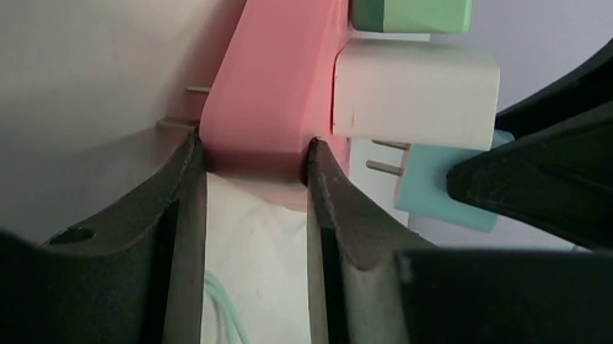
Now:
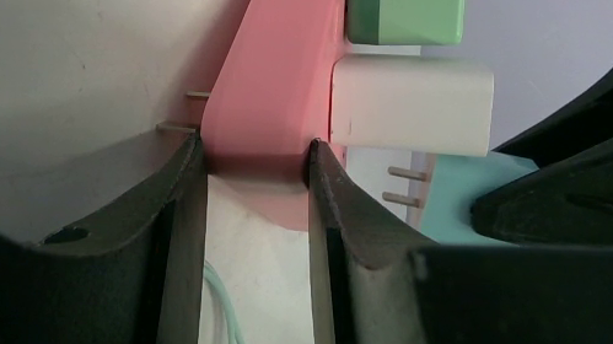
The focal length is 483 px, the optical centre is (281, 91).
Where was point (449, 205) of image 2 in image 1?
moved
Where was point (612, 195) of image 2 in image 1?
moved
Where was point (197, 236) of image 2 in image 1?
on the gripper
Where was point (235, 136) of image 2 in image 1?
moved
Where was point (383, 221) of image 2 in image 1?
on the gripper
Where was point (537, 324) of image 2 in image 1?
on the gripper
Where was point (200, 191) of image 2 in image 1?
on the gripper
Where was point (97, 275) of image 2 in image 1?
on the gripper
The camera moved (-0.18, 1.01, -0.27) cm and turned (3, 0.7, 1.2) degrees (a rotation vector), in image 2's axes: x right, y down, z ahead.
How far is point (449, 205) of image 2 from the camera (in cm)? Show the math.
In image 1: it moved, so can't triangulate
Depth by eye ≈ 19.1 cm
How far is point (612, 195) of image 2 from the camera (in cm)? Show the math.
In image 1: it moved, so can't triangulate
Depth by eye ≈ 17.2 cm
